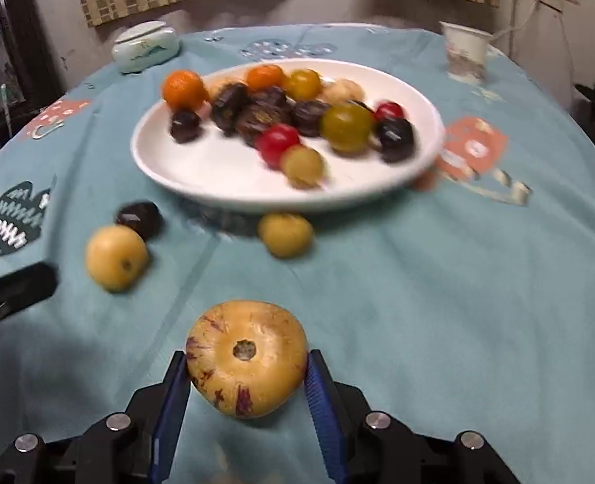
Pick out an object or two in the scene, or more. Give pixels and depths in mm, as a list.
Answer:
- big speckled yellow fruit (246, 356): 104 mm

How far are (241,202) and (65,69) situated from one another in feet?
5.799

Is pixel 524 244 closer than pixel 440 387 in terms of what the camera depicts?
No

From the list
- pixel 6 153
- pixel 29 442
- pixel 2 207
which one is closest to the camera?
pixel 29 442

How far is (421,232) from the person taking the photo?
0.621 feet

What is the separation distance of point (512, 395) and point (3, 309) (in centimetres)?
22.9

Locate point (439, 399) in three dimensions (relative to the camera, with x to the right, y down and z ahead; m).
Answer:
(0.067, 0.068, 0.125)

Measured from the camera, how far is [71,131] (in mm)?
355

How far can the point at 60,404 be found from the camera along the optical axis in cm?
12.2

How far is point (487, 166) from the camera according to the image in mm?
239

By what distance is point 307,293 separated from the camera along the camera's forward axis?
0.558 feet

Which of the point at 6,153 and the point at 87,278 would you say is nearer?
the point at 87,278

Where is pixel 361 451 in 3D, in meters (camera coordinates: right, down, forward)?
(0.018, 0.051, 0.067)

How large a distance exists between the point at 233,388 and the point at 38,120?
60.6 cm

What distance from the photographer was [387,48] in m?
0.475

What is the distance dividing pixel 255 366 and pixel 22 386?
0.508 ft

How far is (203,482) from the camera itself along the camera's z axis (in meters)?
0.104

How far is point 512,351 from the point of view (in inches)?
5.35
